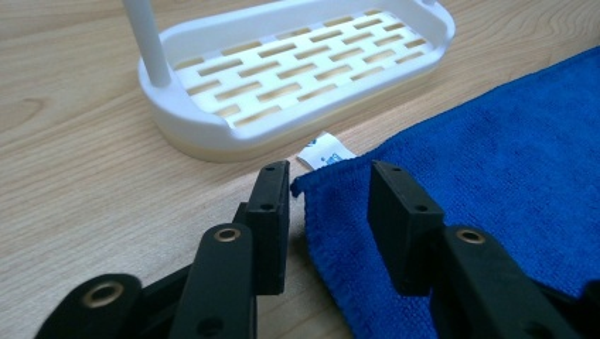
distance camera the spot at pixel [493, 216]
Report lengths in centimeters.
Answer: 13.2 cm
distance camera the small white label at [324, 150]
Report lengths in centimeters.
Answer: 14.0 cm
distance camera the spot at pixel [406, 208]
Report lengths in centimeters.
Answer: 7.2 cm
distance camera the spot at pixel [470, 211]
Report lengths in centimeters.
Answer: 13.2 cm
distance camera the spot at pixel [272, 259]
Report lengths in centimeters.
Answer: 7.3 cm
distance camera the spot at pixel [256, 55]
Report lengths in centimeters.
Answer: 15.4 cm
